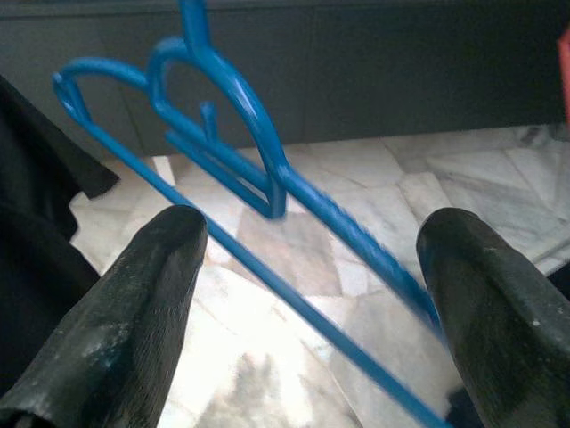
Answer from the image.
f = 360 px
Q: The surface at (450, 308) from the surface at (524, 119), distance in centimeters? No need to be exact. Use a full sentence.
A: The 3D distance between the surface at (450, 308) and the surface at (524, 119) comes to 100 centimetres.
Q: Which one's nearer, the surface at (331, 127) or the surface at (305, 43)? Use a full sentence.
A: Comparing how far the surface at (331, 127) and the surface at (305, 43) are from the camera, the nearer is the surface at (305, 43).
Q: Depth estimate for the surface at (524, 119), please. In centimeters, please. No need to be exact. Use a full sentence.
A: From the lens, the surface at (524, 119) is about 88 centimetres away.
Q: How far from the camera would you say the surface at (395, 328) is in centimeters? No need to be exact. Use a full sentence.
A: The z-distance from the camera to the surface at (395, 328) is 81 centimetres.
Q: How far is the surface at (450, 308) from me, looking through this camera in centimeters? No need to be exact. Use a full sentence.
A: The distance between the camera and the surface at (450, 308) comes out to 8 centimetres.
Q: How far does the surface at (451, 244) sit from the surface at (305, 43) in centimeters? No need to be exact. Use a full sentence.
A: A straight line from the surface at (305, 43) to the surface at (451, 244) would be 62 centimetres long.
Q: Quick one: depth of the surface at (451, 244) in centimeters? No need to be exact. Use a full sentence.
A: The z-distance from the camera to the surface at (451, 244) is 8 centimetres.
